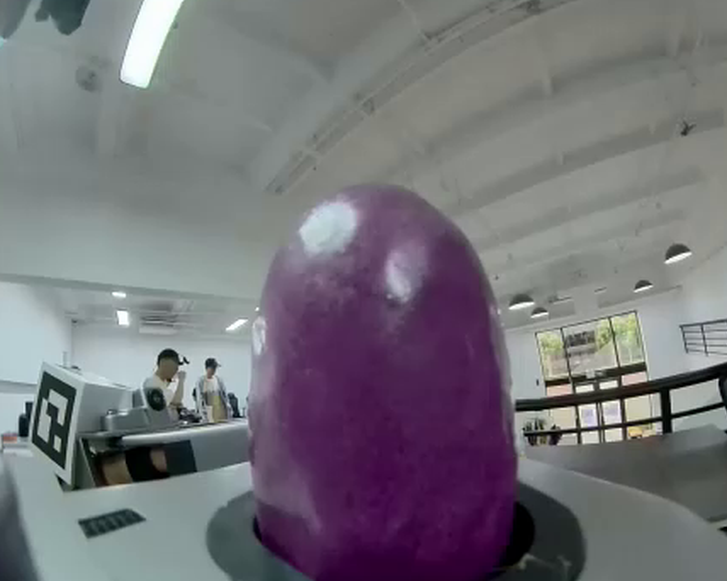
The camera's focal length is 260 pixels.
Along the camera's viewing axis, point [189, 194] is 7.0 ft out.
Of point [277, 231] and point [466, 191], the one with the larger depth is point [466, 191].
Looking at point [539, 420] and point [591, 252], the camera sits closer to point [591, 252].
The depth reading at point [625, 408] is 14.2 ft.
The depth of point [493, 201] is 11.5 ft.
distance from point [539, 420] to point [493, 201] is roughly 21.4 ft
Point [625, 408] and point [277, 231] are 29.3 ft apart.
